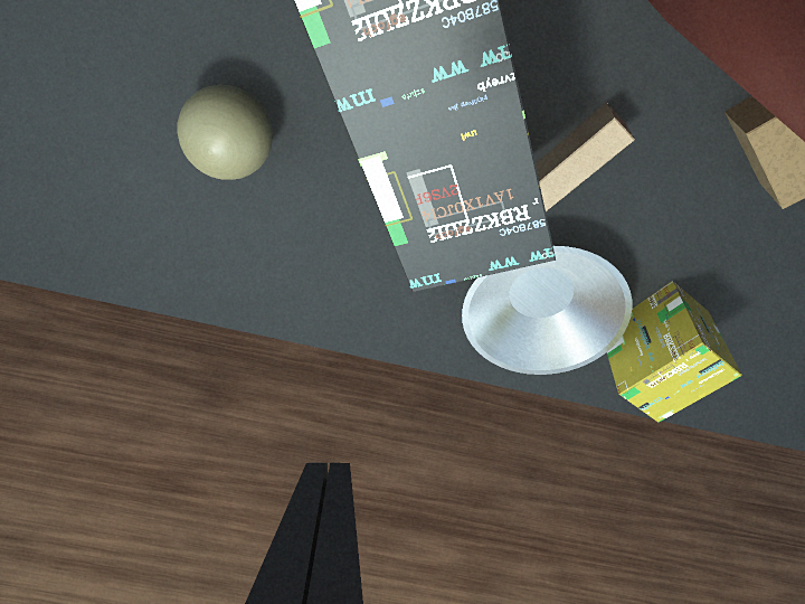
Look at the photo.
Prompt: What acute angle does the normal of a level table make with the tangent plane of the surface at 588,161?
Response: 90°

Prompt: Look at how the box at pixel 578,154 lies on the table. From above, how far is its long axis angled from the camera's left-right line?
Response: 49°

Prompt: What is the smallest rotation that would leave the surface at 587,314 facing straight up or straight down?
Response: 39°

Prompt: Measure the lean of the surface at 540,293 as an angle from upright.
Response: 90°

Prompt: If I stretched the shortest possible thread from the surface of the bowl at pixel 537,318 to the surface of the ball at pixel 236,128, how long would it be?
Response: 163 mm

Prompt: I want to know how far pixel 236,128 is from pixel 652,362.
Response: 315 mm

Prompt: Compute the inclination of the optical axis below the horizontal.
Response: 51°

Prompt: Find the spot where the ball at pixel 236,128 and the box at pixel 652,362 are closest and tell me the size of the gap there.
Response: 289 mm

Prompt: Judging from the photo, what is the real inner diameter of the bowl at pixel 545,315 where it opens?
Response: 113 mm

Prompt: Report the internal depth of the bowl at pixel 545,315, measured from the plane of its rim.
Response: 27 mm

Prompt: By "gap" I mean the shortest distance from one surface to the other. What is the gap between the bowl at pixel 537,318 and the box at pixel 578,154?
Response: 24 mm

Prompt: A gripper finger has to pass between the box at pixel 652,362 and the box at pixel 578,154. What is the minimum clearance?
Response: 125 mm

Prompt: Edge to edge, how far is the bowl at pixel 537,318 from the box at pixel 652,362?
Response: 4 mm

